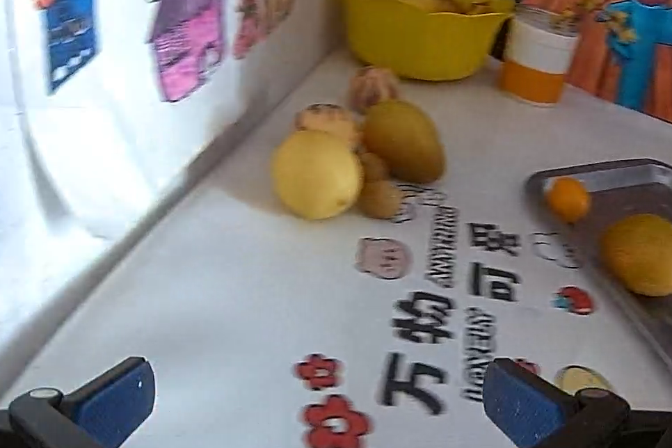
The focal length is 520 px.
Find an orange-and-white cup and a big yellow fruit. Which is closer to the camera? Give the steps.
Orange-and-white cup: pixel (540, 49), depth ≈ 50.4 cm
Big yellow fruit: pixel (316, 171), depth ≈ 31.0 cm
Comparison: 31.0 < 50.4
Closer to the camera: big yellow fruit
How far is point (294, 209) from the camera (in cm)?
32.2
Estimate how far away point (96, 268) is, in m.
0.258
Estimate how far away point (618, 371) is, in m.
0.251
